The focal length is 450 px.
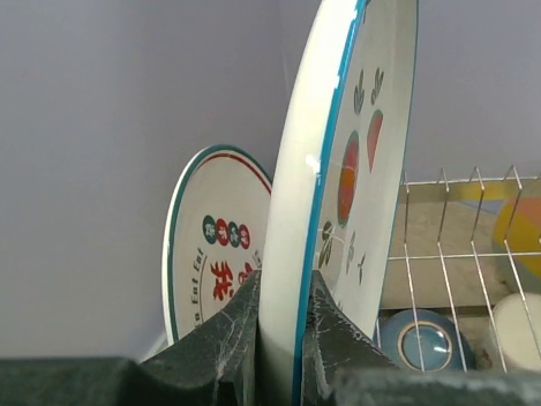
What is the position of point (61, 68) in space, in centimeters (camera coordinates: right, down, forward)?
(-21.3, -13.8, 47.8)

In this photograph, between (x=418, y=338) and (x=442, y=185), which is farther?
(x=418, y=338)

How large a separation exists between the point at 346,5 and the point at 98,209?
53.3 centimetres

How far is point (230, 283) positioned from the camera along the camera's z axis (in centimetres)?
30.1

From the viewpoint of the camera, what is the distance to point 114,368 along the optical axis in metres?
0.03

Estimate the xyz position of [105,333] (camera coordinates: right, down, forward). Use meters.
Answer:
(-0.233, 0.186, 0.660)

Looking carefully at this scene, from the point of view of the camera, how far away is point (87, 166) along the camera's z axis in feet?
1.78

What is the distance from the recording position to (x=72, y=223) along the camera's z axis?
0.55 metres

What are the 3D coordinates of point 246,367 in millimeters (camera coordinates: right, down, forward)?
(-4, 26, 72)

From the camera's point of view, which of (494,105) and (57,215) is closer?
(57,215)

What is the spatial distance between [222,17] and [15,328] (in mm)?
477

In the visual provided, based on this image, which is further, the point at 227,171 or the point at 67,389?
the point at 227,171

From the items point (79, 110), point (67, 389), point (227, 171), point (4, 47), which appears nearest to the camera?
point (67, 389)

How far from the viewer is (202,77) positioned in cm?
65.9

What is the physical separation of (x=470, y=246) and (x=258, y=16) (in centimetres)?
52.0

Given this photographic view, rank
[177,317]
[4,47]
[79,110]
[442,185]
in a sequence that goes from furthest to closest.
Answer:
[79,110] → [4,47] → [442,185] → [177,317]

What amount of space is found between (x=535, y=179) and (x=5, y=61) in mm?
485

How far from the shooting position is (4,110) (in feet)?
1.46

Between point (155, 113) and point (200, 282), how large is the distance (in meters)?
0.39

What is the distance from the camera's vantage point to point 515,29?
553 mm

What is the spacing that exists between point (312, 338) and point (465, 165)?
0.73m

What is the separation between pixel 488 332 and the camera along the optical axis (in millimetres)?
521

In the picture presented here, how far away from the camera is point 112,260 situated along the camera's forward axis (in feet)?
2.06
